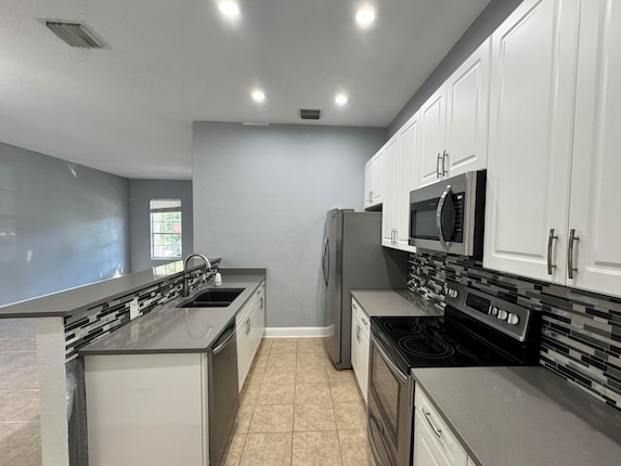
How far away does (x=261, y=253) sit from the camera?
397 cm

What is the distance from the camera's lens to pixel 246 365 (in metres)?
2.66

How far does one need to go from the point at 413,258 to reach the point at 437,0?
2.03 meters

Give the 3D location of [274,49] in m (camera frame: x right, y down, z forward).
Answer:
(-0.27, -1.43, 2.35)

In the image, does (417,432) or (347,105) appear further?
(347,105)

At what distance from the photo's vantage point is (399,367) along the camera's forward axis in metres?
1.40

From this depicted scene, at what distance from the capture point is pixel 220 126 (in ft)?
12.9

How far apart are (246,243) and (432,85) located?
110 inches

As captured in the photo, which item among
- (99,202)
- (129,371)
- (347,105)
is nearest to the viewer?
(129,371)

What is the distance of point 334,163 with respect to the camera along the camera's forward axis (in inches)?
156

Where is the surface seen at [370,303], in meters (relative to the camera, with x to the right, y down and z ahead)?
(0.52, 0.61, 2.44)

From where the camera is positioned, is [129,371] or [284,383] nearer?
[129,371]

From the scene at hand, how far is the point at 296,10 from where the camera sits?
1936 mm

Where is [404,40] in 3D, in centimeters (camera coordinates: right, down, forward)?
(71, -142, 218)

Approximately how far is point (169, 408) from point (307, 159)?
3159 mm

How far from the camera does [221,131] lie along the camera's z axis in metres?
3.94

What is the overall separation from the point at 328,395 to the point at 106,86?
369 centimetres

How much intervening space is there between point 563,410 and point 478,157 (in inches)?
41.1

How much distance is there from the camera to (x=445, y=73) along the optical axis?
2340 millimetres

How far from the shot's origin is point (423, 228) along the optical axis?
1.84 m

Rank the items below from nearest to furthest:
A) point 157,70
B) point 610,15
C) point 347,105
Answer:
point 610,15
point 157,70
point 347,105

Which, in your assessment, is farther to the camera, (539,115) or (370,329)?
(370,329)

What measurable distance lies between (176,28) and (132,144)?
378 centimetres
